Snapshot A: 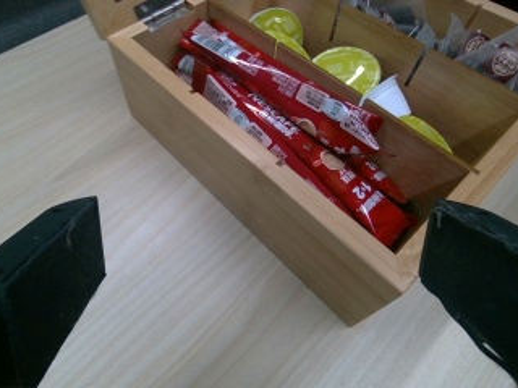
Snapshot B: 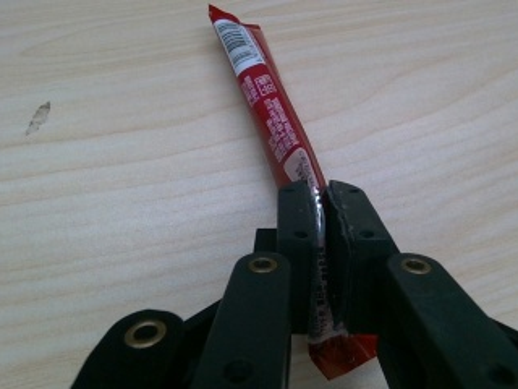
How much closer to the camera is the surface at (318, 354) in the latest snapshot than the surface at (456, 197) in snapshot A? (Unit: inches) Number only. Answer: 3.6
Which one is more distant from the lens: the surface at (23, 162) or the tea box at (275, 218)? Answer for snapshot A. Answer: surface at (23, 162)
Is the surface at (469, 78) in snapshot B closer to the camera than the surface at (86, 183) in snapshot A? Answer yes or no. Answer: Yes.
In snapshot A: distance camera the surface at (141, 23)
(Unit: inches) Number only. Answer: 9.3
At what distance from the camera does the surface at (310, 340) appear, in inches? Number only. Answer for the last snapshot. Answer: 3.4
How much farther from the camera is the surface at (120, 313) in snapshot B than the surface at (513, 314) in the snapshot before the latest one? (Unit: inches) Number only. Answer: 1.6
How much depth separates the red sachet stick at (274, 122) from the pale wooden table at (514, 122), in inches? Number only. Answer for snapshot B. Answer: 1.1
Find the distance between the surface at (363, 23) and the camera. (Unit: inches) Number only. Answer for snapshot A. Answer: 10.2
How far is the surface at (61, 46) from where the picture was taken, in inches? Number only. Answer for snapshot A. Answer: 13.1
